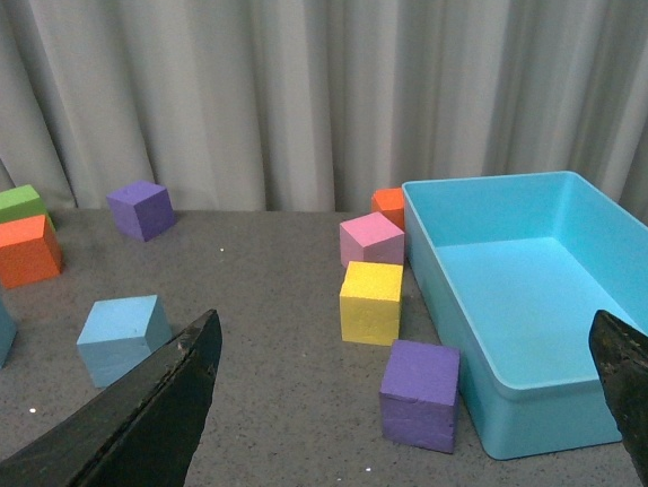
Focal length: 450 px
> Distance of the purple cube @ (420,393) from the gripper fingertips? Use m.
About 0.270 metres.
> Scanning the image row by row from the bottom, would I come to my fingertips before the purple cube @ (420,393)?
No.
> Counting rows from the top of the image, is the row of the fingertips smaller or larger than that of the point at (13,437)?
Smaller.
